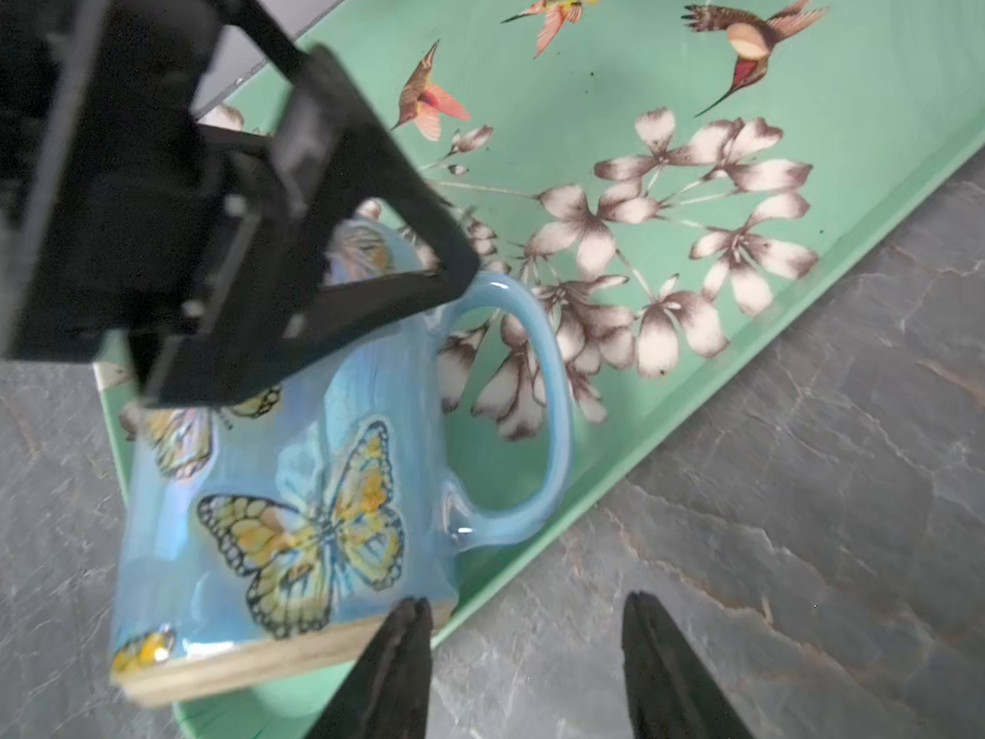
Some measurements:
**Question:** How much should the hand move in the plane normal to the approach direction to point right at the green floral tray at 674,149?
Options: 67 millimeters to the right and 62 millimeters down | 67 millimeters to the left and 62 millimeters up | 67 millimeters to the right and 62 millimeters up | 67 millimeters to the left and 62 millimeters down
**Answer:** 67 millimeters to the right and 62 millimeters up

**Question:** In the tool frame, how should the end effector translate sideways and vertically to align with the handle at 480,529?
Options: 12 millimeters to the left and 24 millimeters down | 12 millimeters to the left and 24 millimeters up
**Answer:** 12 millimeters to the left and 24 millimeters down

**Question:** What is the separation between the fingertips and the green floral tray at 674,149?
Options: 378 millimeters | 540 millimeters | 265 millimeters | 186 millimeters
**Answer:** 186 millimeters

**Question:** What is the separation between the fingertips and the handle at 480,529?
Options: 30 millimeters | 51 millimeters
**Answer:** 51 millimeters

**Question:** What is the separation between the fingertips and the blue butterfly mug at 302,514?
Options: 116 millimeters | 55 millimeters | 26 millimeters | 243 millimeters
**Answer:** 55 millimeters

